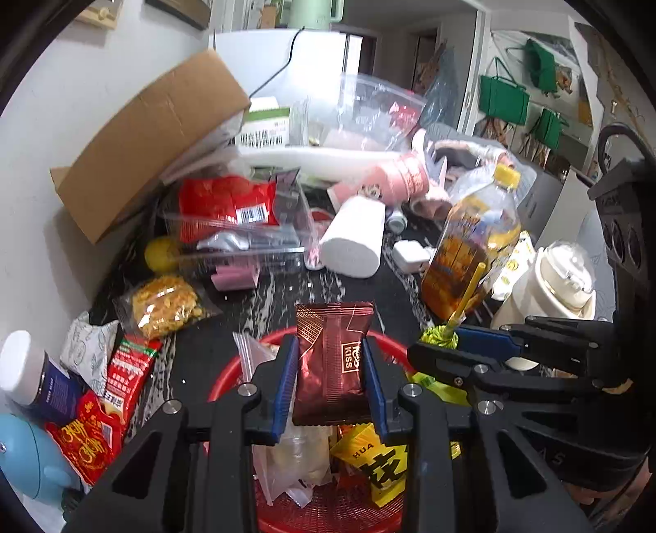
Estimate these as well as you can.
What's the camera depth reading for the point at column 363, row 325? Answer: 12.9 cm
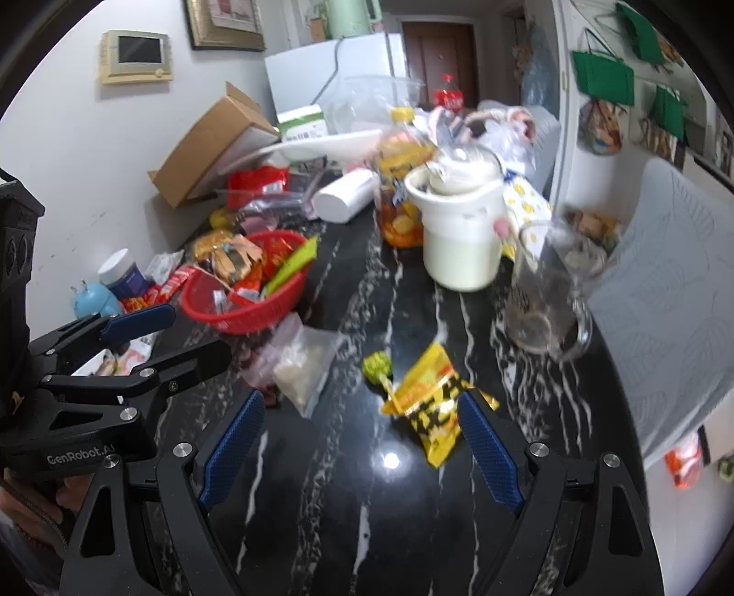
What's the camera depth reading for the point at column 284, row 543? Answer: 16.0 cm
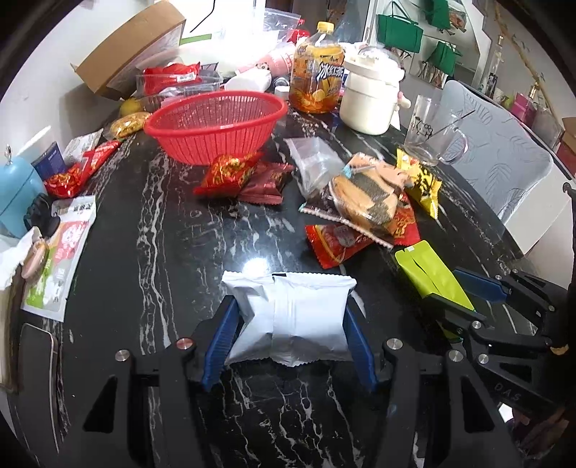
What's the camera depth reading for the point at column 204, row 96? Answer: 26.9 cm
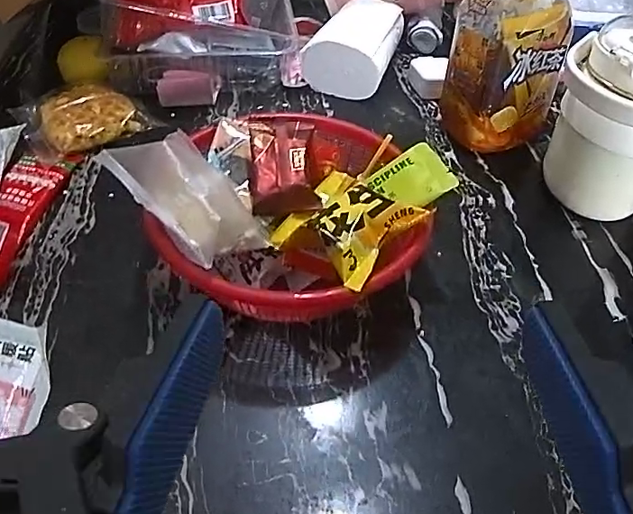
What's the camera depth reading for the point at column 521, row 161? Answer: 47.8 cm
